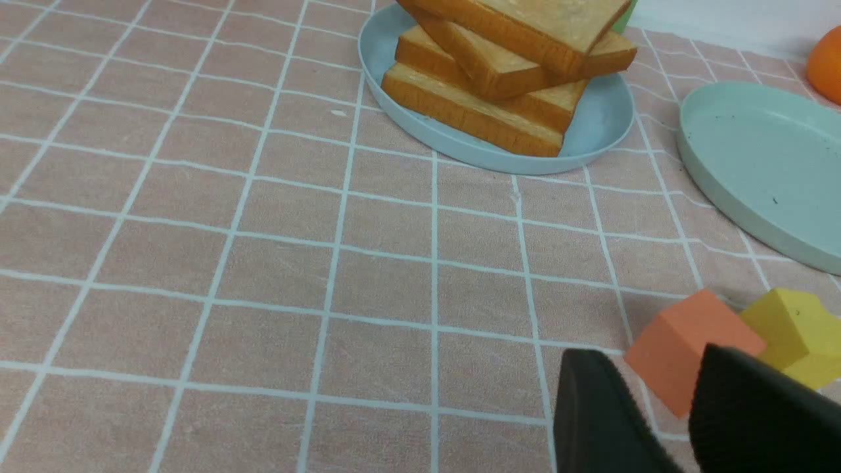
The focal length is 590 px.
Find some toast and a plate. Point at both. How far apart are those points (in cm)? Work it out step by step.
Toast: at (436, 99), depth: about 36.4 cm
Plate: at (602, 120), depth: about 41.9 cm
Gap across the image: about 11.8 cm
Depth gap = 41.9 - 36.4 = 5.5 cm
Total distance = sqrt(gap across the image^2 + depth gap^2) = sqrt(11.8^2 + 5.5^2) = 13.0 cm
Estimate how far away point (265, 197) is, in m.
0.312
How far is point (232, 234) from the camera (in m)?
0.289
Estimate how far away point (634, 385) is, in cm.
26.9
